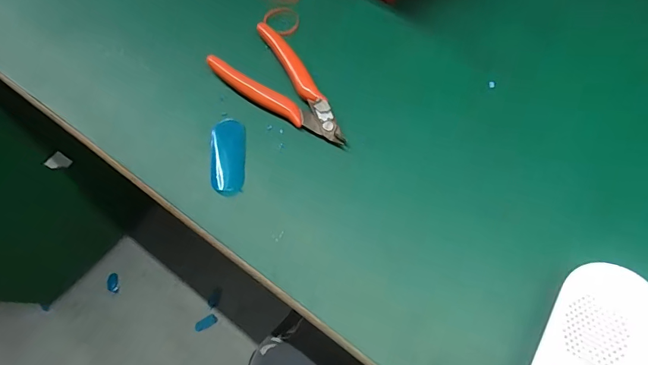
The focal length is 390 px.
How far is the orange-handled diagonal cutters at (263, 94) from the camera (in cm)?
29.4
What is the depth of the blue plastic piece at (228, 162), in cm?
28.2
